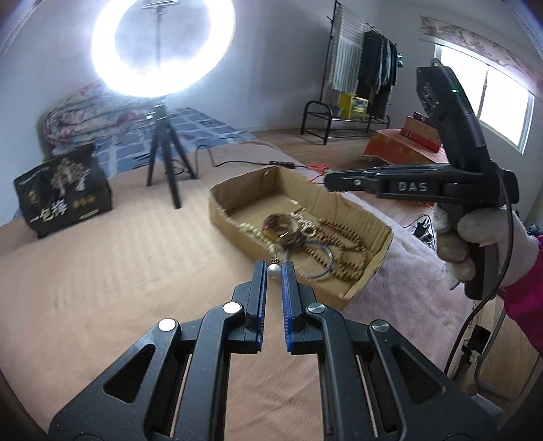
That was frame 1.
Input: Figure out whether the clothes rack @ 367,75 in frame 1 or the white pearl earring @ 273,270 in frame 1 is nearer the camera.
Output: white pearl earring
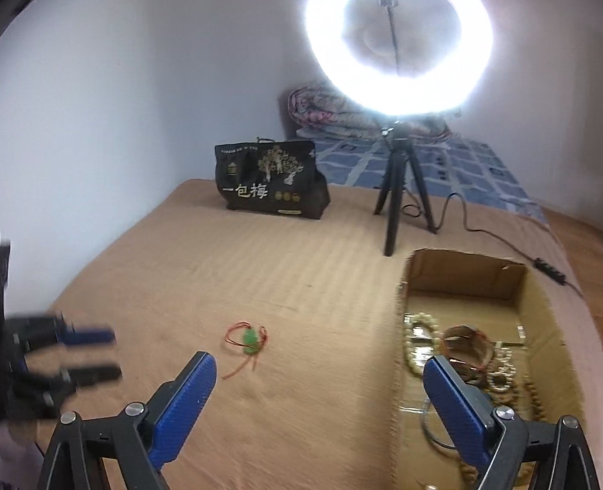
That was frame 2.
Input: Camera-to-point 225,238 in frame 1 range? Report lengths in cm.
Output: 32.7
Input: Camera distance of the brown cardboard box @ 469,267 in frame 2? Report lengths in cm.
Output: 27.8
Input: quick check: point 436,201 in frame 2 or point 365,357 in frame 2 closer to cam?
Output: point 365,357 in frame 2
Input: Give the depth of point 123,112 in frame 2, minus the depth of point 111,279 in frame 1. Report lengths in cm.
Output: 27.1
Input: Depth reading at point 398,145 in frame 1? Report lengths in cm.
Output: 135.4
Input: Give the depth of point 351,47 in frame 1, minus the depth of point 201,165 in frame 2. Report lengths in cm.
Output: 67.7
